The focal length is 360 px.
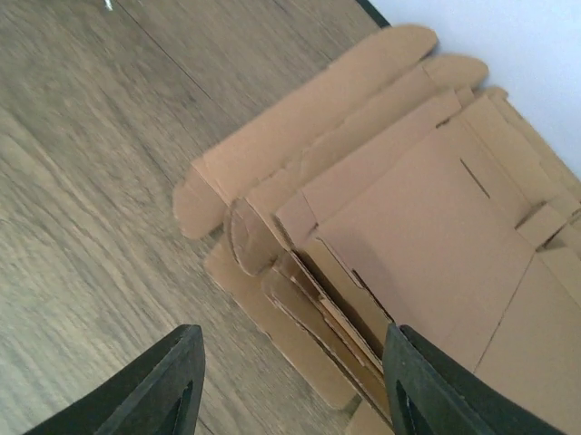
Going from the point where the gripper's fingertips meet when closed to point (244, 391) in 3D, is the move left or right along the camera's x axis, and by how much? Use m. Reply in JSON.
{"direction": "left", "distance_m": 0.036}

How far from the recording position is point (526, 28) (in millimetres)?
336

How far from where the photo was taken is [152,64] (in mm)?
326

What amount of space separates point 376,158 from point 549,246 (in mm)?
217

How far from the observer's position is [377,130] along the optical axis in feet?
1.157

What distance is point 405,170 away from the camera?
321mm

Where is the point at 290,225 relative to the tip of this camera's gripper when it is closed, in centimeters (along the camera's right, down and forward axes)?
(0.0, -2.9, 13.2)

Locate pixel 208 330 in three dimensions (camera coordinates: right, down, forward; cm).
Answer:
(-6.4, 9.0, 28.0)

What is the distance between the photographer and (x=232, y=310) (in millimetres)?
289

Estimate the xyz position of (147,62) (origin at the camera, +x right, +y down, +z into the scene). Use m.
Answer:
(-0.131, -0.144, 0.325)

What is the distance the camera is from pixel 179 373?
0.267 ft

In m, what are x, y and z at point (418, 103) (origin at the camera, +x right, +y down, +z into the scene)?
(0.138, -0.121, 0.375)

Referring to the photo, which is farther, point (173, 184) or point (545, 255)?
point (545, 255)

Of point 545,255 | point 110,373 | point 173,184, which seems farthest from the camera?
point 545,255

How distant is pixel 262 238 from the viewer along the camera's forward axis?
0.290 m

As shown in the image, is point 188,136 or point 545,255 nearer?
point 188,136

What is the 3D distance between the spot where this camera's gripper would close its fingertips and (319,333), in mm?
175

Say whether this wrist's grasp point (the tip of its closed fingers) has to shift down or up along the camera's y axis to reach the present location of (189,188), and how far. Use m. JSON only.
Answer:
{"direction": "up", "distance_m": 0.059}

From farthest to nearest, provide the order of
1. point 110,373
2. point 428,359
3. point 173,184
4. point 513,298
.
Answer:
point 513,298
point 173,184
point 110,373
point 428,359

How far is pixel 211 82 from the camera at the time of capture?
1.103 ft

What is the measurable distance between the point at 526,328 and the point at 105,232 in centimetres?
37.5

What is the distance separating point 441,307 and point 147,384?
274 millimetres

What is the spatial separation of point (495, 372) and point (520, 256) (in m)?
0.122

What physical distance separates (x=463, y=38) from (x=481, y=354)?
1.068ft

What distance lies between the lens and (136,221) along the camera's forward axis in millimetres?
288

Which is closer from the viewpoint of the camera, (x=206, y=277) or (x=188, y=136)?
(x=206, y=277)

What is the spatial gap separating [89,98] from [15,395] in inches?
9.22
